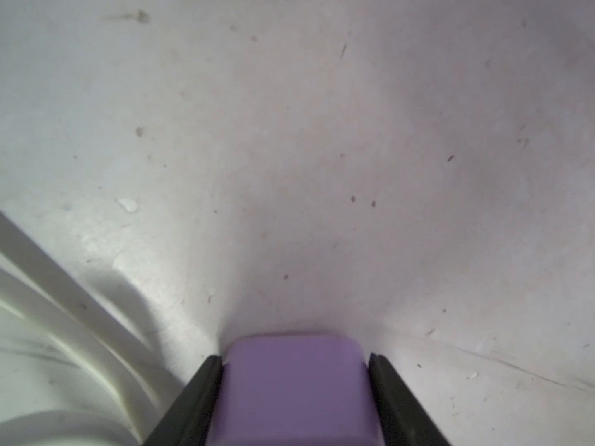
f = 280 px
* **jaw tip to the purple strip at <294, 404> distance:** 2 cm.
